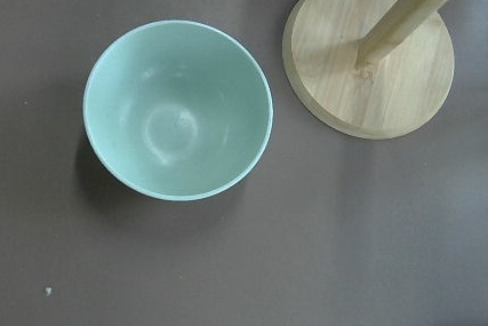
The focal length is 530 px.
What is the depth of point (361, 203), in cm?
42.7
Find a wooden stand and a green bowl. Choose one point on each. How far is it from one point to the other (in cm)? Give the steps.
Wooden stand: at (367, 46), depth ≈ 42.9 cm
Green bowl: at (180, 100), depth ≈ 41.8 cm
Gap across the image ≈ 15.8 cm
Depth gap = 42.9 - 41.8 = 1.1 cm
Distance = √(gap across the image² + depth gap²) = √(15.8² + 1.1²) = 15.8 cm
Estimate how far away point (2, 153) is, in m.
0.409
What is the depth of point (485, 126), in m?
0.454
